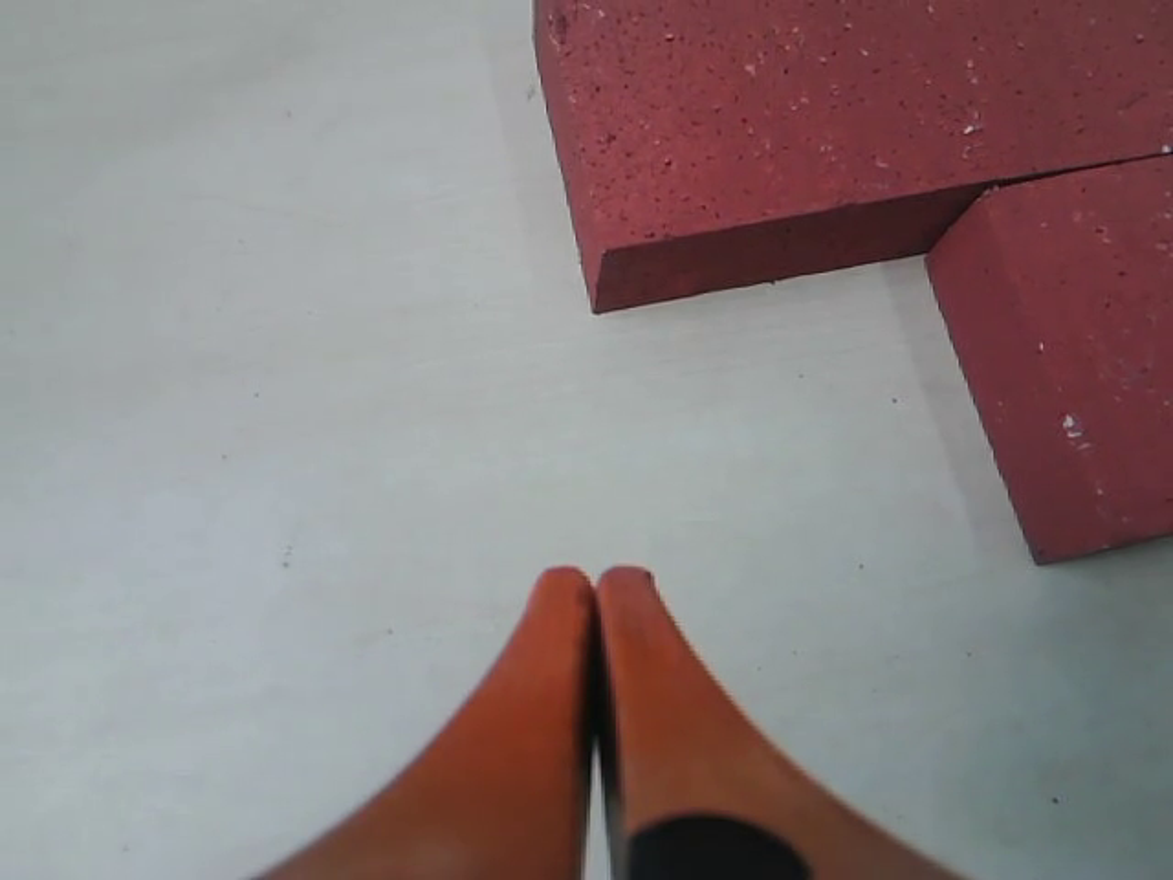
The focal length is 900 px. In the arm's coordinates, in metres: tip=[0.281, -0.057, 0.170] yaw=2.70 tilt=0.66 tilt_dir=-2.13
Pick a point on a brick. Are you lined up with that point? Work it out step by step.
Brick: at (1052, 274)
Going straight down, the gripper lands at: (536, 657)
Error right in the picture ≈ 0.162 m
Error up in the picture ≈ 0.121 m
Picture right, in the arm's axes = (cos(yaw), sin(yaw)) = (cos(2.70), sin(2.70)) = (-0.904, 0.427)
Picture up, in the arm's axes = (-sin(yaw), cos(yaw)) = (-0.427, -0.904)
Move = error right * picture right + error up * picture up = 0.162 * (-0.904, 0.427) + 0.121 * (-0.427, -0.904) = (-0.198, -0.040) m
Target = tip + move = (0.281, -0.057) + (-0.198, -0.040) = (0.083, -0.097) m
Length of the move = sqrt((-0.198)^2 + (-0.040)^2) = 0.202 m
Lined up (within 0.02 m)? 0.202 >= 0.02, so no
